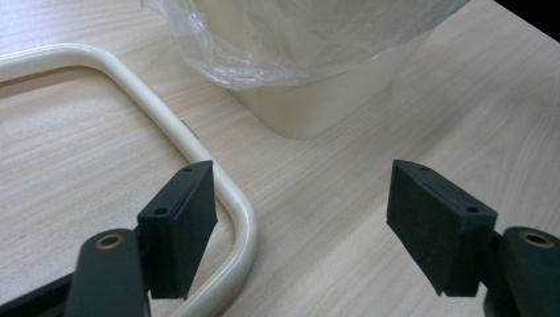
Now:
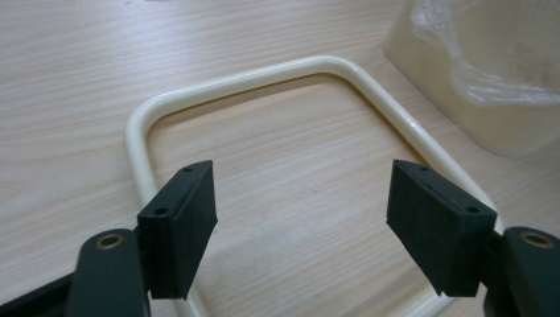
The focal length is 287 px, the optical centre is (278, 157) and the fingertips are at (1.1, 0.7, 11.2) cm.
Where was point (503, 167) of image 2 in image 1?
[295, 151]
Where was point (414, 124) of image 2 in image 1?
[173, 121]
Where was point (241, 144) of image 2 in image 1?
out of view
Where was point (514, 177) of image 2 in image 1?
[305, 161]
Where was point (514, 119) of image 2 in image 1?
[286, 99]
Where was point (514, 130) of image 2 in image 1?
[292, 110]
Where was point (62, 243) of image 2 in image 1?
out of view
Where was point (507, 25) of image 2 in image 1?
out of view
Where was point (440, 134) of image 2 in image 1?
[226, 124]
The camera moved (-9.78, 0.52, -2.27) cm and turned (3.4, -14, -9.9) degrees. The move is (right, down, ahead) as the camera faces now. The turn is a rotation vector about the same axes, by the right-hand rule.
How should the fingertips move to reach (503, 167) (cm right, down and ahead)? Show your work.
Match in image 1: (295, 151)
Lens distortion: small
With the camera's turn undone = (295, 151) rotated by (-3.4, 14, 9.9) degrees = (367, 178)
Shift in x = 367 - 503 = -136 px
Pixels from centre = 367 - 278 = 89 px
Depth = (focal length * move right - pixels from centre * move ahead) / shift = (287 * (-9.78) - 89 * (-2.27)) / (-136) = (-2806.86 - (-202.03)) / (-136) = -2604.83 / (-136) = 19.2 cm
Right of the camera ≈ 15.3 cm
Down from the camera ≈ 0.6 cm
Offset = (right, down, depth) - fingertips = (15.3, 0.6, 19.2) - (1.1, 0.7, 11.2) = (14.2, -0.1, 8.0) cm
Between the fingers? no
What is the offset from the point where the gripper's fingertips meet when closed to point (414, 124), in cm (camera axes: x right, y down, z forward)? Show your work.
Match in image 1: (173, 121)
Lens distortion: small
With the camera's turn undone = (173, 121) rotated by (-3.4, 14, 9.9) degrees = (253, 129)
Shift in x = 253 - 414 = -161 px
Pixels from centre = 253 - 278 = -25 px
Depth = (focal length * move right - pixels from centre * move ahead) / shift = (287 * (-9.78) - (-25) * (-2.27)) / (-161) = (-2806.86 - 56.75) / (-161) = -2863.61 / (-161) = 17.8 cm
Right of the camera = (x - centre x) * depth / focal length = (414 - 278) * 17.8 / 287 = 8.4 cm
Down from the camera = (y - centre y) * depth / focal length = (124 - 157) * 17.8 / 287 = -2.0 cm
Offset = (right, down, depth) - fingertips = (8.4, -2.0, 17.8) - (1.1, 0.7, 11.2) = (7.3, -2.7, 6.6) cm
Between the fingers? no
